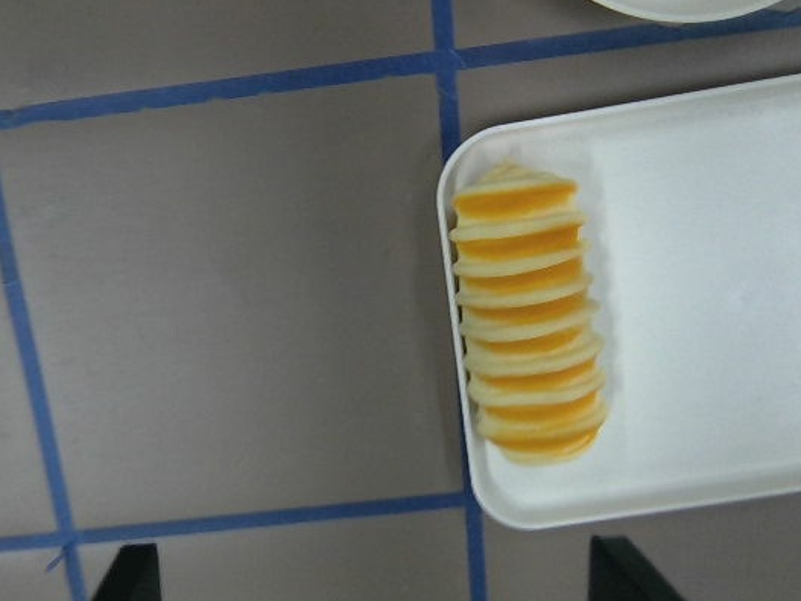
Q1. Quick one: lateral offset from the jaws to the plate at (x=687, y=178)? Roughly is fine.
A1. Right 17 centimetres.

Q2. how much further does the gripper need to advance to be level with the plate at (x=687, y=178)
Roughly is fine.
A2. Around 21 centimetres.

